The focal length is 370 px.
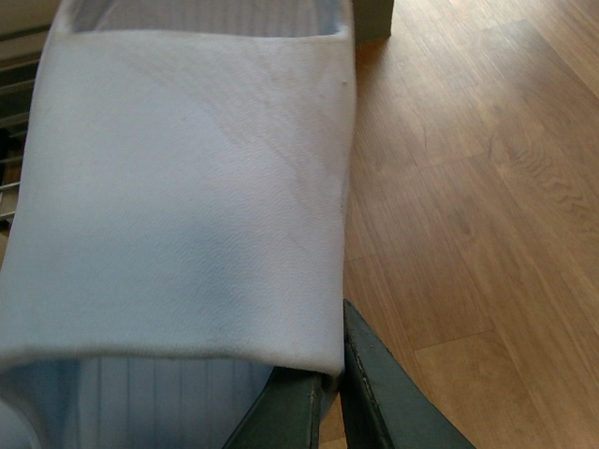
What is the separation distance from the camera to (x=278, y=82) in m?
0.082

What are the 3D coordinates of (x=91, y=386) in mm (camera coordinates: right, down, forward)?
(-55, 42, 98)

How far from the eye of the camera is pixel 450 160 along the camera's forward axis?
57.3cm

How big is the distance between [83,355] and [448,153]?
0.596 m

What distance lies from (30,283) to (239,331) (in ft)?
0.133

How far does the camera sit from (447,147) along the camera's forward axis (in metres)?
0.583

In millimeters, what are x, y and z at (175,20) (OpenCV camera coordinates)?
(-32, -54, 95)

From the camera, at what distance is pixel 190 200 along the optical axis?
7.1 cm

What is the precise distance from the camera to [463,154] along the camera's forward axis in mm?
575

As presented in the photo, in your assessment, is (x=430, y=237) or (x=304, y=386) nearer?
(x=304, y=386)

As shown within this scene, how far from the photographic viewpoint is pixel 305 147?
7.9cm

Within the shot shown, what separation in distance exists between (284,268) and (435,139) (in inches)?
22.97

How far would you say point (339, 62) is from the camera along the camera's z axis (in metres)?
0.091

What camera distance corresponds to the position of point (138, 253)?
2.68 inches

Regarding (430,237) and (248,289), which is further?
(430,237)

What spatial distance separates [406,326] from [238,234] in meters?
0.448

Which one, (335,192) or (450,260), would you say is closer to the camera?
(335,192)
